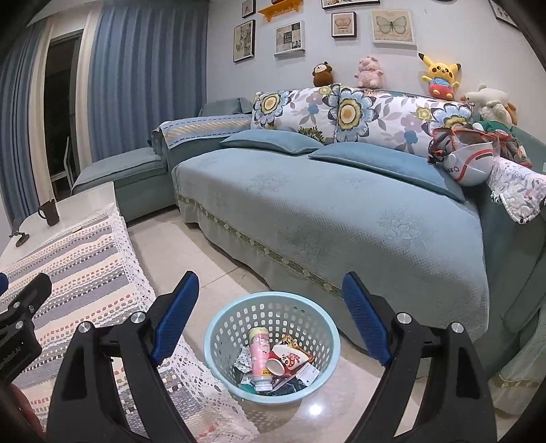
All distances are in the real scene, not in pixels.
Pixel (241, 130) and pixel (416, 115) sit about 1.14 m from each other.
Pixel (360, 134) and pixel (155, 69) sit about 2.33 m from each other.
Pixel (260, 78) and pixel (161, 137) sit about 1.04 m from each other.
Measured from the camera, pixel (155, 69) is 1.65 m away.
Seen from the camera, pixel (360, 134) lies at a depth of 0.89 m.
